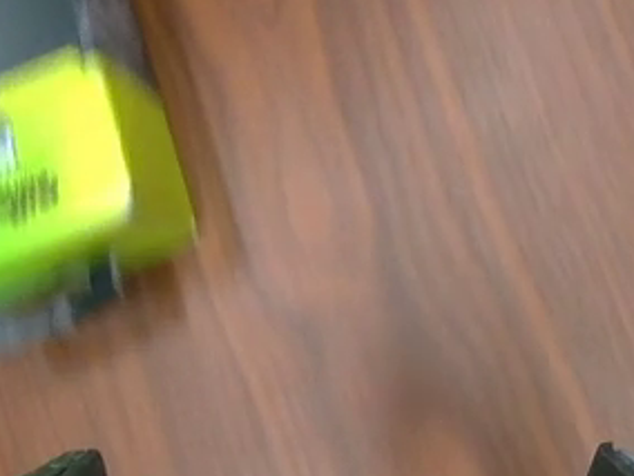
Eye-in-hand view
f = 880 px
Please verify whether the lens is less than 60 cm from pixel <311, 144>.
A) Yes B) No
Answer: A)
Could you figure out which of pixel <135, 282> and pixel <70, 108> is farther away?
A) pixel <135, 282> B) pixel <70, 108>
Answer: A)
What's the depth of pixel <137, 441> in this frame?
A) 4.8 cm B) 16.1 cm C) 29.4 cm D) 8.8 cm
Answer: C)
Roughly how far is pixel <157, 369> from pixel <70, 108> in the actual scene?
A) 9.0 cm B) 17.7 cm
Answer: A)
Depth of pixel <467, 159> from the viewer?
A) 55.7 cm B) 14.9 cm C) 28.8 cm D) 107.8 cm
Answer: C)
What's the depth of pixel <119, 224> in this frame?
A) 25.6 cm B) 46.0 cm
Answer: A)
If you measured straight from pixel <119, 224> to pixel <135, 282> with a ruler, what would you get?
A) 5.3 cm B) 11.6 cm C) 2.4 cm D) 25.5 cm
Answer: A)
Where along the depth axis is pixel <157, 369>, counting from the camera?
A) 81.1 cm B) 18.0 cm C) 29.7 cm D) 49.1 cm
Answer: C)
